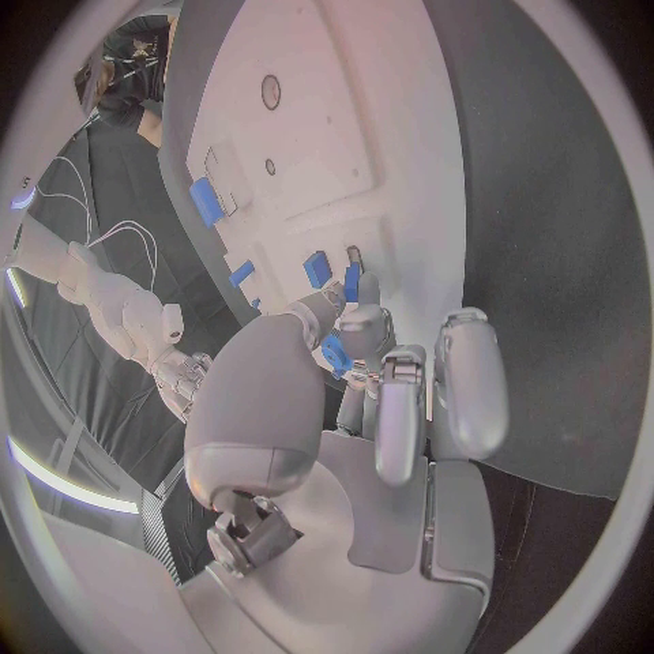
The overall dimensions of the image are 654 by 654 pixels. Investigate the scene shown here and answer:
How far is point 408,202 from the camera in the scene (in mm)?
91

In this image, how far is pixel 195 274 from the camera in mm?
888

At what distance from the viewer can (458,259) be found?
8.9 cm

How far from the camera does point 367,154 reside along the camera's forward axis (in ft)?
0.272

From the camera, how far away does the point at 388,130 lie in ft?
0.236

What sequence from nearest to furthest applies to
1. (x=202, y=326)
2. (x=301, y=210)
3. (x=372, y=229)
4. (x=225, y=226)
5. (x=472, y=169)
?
(x=472, y=169), (x=372, y=229), (x=301, y=210), (x=225, y=226), (x=202, y=326)

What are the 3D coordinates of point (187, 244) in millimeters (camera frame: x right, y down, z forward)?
(-787, -380, 799)

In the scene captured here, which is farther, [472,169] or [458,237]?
[458,237]

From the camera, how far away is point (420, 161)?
0.240 ft

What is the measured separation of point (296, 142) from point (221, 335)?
127.0 centimetres

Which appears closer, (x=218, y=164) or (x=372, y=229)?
(x=372, y=229)

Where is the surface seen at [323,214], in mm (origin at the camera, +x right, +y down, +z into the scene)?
(-5, -73, 134)

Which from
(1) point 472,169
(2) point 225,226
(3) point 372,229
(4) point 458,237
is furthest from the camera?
(2) point 225,226

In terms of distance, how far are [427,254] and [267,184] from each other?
0.141 m

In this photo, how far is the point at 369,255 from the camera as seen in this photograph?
123mm

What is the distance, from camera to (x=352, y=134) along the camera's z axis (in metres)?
0.079

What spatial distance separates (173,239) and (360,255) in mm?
1098

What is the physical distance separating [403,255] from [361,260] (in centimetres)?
3.1

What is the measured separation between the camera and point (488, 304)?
0.309 feet

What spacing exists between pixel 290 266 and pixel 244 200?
0.265 feet

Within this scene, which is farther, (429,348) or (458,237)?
(429,348)

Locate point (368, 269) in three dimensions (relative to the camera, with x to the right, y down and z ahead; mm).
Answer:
(29, -36, 131)

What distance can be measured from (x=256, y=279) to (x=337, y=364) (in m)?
0.162
